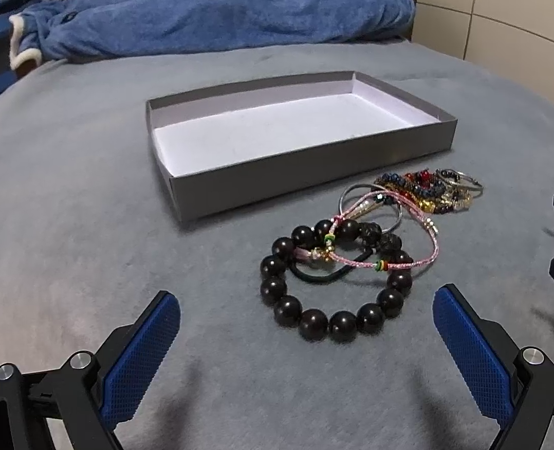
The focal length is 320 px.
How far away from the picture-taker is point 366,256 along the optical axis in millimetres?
187

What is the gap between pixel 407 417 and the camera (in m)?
0.112

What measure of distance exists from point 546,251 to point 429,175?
122 mm

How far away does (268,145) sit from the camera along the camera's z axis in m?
0.300

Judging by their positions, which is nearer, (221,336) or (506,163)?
(221,336)

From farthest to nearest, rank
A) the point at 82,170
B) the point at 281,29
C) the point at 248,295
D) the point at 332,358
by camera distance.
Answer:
the point at 281,29, the point at 82,170, the point at 248,295, the point at 332,358

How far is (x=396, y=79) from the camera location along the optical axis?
20.89 inches

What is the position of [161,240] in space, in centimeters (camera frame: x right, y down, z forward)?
(-7.8, 1.1, 20.4)

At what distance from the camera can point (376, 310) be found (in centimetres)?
14.8

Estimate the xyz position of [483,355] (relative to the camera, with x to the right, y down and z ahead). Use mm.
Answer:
(55, 37, 67)

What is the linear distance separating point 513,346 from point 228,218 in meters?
0.188

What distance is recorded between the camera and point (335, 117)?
0.357m

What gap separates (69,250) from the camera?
7.64 inches

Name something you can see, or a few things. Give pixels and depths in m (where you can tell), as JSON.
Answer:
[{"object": "thin pink woven cord bracelet", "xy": [410, 256]}, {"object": "grey plush bedspread", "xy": [49, 224], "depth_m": 0.214}, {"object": "black elastic hair tie", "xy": [321, 272]}]

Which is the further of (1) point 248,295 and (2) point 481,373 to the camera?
(1) point 248,295

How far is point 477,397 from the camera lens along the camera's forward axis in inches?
2.59

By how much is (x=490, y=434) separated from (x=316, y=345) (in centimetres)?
9.9

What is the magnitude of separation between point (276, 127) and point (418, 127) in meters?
0.150
